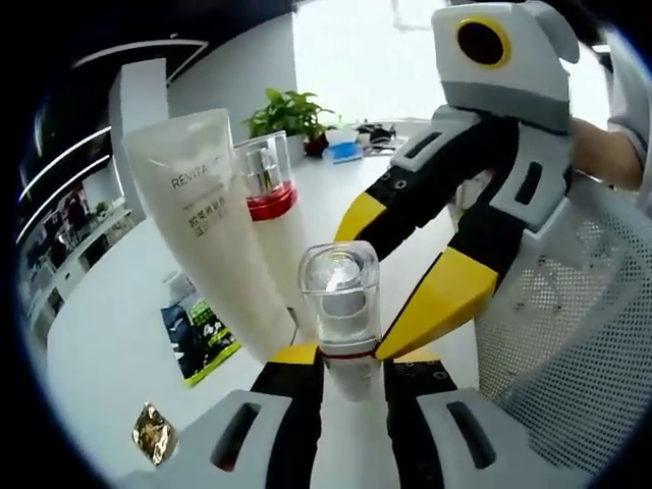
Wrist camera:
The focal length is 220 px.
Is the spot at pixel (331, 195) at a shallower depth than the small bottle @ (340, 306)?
No
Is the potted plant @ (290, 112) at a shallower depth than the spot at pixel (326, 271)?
No
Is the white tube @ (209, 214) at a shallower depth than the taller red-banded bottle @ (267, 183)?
Yes
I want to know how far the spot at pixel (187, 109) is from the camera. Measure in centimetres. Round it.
About 189 centimetres from the camera.
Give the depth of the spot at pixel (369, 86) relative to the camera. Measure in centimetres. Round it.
173 centimetres.
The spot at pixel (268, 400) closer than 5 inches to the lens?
Yes
